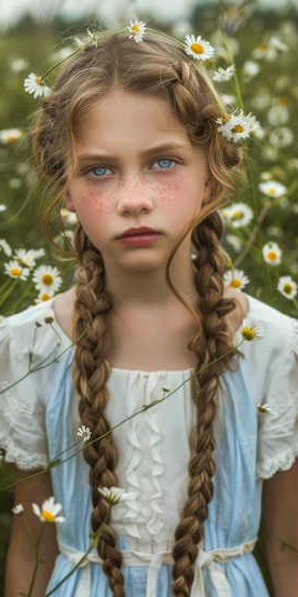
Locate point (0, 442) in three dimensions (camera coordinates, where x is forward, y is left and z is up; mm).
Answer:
(1388, 207, -200)

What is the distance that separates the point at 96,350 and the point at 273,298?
0.35 metres

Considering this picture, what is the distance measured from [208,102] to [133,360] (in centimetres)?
35

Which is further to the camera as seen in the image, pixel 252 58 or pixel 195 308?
pixel 252 58

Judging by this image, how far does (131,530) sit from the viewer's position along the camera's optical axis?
131 cm

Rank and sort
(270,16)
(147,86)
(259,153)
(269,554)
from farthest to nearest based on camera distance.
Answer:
1. (270,16)
2. (259,153)
3. (269,554)
4. (147,86)

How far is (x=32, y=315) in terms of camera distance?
4.54 feet

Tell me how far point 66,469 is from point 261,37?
2.70 metres

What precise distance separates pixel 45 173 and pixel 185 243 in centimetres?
22

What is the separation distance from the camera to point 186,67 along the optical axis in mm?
1239

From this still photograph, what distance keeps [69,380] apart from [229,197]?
357mm

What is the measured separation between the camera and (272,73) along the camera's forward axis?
3.01m

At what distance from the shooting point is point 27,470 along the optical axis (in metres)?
1.38

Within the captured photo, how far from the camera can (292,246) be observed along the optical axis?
2.29m

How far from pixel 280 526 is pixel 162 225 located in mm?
494

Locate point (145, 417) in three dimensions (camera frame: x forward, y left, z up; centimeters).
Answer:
(132, 1, -16)

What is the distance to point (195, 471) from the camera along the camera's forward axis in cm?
130

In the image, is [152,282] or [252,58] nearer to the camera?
[152,282]

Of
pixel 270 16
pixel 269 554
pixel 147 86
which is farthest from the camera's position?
pixel 270 16

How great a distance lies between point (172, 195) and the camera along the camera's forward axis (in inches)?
47.3

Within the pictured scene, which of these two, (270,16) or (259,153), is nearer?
(259,153)

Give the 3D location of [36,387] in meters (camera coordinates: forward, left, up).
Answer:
(1.37, 0.15, -0.12)

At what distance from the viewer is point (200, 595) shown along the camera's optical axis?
1.31 meters
